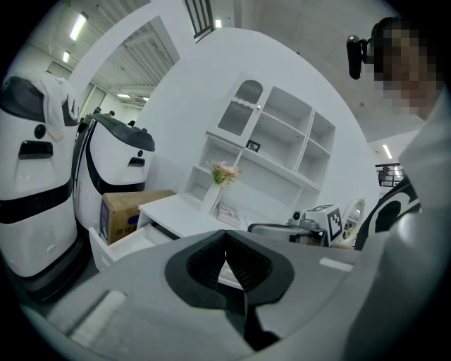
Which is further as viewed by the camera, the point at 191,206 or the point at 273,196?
the point at 273,196

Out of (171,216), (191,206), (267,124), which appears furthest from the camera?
(267,124)

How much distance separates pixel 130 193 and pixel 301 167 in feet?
4.746

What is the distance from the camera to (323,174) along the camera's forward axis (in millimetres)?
706

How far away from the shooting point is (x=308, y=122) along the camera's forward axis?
708 mm

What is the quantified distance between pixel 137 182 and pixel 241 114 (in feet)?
3.319

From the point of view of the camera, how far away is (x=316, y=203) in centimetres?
68.5

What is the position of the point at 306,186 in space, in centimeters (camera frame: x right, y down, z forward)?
(71.4, 6.6, 81.1)

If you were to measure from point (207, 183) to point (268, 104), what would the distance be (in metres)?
1.042

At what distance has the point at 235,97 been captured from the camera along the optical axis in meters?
0.719

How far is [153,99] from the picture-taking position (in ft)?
3.507

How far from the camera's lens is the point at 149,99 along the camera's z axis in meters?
1.074

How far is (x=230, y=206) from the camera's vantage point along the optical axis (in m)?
0.992

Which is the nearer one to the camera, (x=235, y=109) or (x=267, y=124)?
(x=235, y=109)

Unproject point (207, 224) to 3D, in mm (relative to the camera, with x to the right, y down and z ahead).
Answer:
(-101, 256, 564)

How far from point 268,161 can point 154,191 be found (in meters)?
0.927

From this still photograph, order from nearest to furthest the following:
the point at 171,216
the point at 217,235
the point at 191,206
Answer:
the point at 217,235 → the point at 171,216 → the point at 191,206

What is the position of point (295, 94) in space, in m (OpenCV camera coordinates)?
(0.806, -0.972, 0.900)

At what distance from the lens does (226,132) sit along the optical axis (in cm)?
72.4

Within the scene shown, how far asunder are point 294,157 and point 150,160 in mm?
1238

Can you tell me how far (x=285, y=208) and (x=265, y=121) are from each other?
0.841 meters

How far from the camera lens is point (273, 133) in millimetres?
924

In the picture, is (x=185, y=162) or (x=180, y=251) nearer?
(x=180, y=251)
